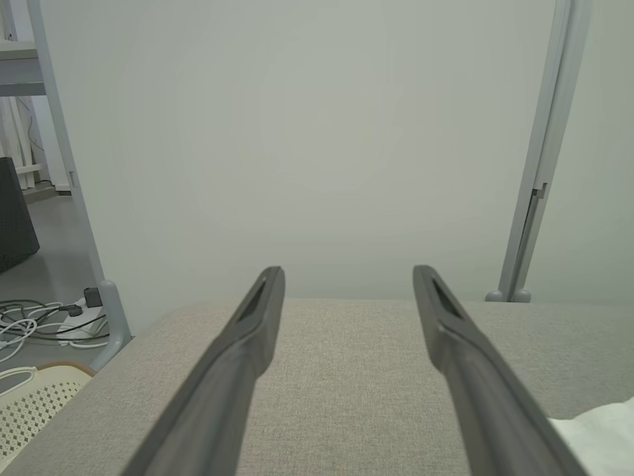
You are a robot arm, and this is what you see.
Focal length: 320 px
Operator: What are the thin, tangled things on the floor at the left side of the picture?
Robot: Black and white cables
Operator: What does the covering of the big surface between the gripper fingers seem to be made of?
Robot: Woven fabric
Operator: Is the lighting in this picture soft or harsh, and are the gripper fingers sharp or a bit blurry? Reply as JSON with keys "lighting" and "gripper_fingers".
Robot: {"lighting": "soft", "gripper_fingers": "a bit blurry"}
Operator: Depth-wise, the spot at <164, 293> or the spot at <478, 235>: which comes first?
Robot: the spot at <478, 235>
